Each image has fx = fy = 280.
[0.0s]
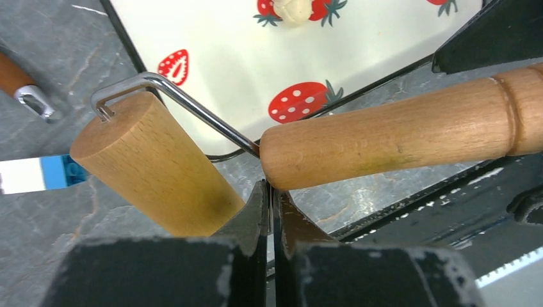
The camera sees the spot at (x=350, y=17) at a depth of 0.293 m.
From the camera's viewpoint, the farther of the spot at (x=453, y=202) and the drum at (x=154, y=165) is the spot at (x=453, y=202).
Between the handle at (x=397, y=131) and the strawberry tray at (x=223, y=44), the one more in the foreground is the handle.
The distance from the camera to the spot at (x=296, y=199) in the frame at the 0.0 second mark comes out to 0.312 m.
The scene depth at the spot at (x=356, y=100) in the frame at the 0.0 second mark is 0.305 m.
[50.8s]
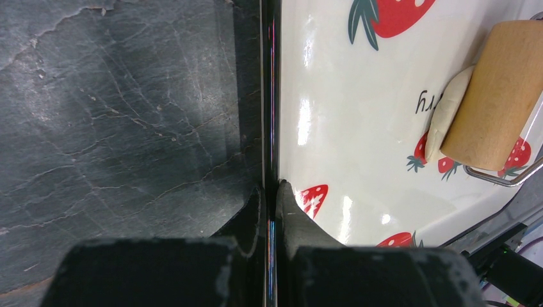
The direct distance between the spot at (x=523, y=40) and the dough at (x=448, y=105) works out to 0.055 m.
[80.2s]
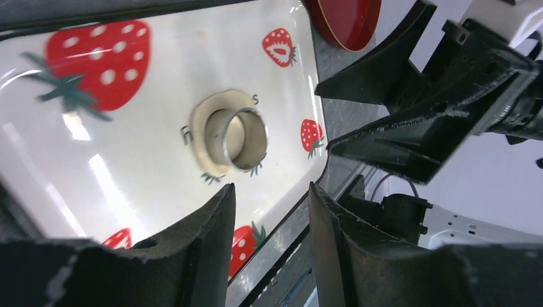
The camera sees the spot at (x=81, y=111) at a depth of 0.182 m.
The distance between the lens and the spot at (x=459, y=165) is 0.680 m.
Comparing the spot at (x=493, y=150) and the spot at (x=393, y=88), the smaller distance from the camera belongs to the spot at (x=393, y=88).
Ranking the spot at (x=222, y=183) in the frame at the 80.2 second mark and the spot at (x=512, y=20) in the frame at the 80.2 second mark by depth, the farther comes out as the spot at (x=222, y=183) in the frame at the 80.2 second mark.
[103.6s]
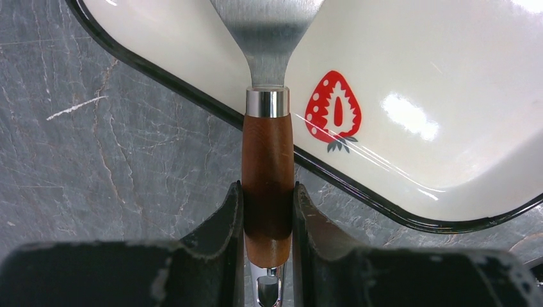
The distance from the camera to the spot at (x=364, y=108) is 0.145 m.
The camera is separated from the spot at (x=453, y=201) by 0.156 m.
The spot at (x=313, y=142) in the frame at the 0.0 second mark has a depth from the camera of 0.104 m.
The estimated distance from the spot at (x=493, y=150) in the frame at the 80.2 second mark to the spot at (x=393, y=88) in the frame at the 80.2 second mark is 0.515 m.
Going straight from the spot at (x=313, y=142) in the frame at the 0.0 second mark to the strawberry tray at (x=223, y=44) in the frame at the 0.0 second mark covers 0.224 m.
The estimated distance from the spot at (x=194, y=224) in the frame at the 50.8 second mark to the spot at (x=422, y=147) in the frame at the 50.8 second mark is 0.177 m.
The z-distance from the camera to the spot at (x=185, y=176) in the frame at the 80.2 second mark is 0.252 m.
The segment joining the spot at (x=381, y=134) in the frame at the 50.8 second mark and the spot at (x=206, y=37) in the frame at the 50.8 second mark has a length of 0.127 m.
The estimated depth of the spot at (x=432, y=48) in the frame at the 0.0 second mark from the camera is 0.301 m.
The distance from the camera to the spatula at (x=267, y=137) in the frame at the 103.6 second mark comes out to 0.119 m.
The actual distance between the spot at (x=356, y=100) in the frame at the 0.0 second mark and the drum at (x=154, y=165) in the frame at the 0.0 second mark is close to 0.247 m.
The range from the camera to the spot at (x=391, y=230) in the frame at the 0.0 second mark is 0.322 m.
